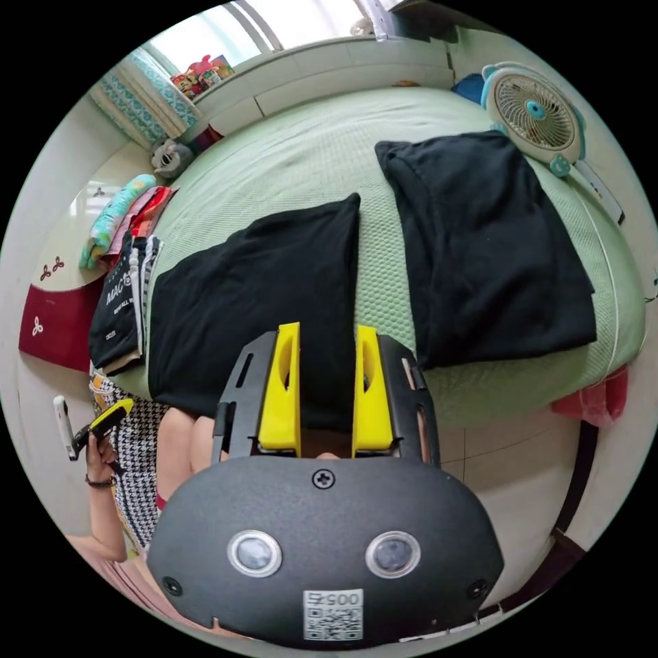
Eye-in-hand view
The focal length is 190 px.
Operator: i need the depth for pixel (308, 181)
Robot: 28.8 cm.
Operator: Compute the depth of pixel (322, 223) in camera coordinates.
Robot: 23.4 cm.
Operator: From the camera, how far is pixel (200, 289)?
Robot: 28.8 cm.
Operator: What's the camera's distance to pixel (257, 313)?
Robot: 23.3 cm.
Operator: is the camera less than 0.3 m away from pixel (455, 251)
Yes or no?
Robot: Yes.
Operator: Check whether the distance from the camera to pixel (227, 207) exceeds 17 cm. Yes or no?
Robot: Yes.
